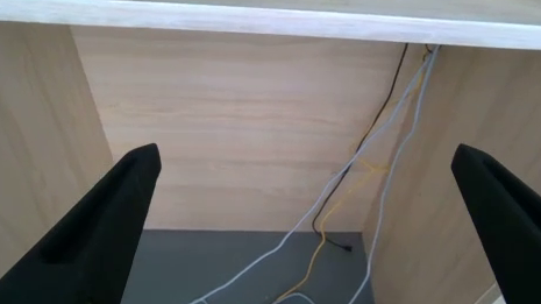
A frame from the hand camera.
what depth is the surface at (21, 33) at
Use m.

Approximately 0.638 m.

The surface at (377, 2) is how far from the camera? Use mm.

Estimated at 248 mm.

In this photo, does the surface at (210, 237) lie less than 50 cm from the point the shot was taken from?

no

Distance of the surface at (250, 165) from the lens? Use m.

It's about 1.055 m away.

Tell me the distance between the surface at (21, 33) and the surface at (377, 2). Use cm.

Approximately 61.2 cm.

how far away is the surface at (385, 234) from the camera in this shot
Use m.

Estimated at 1.036 m.

